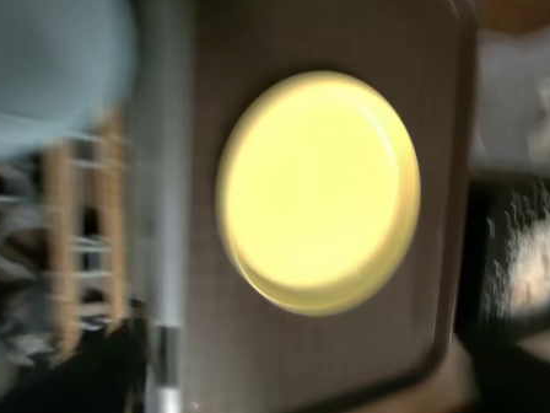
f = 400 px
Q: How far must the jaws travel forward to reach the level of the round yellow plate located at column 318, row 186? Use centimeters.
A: Approximately 23.2 cm.
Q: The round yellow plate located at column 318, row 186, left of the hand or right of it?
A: Right.
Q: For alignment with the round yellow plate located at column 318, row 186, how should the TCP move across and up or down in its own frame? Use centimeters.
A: Right: 1.4 cm, down: 6.2 cm.
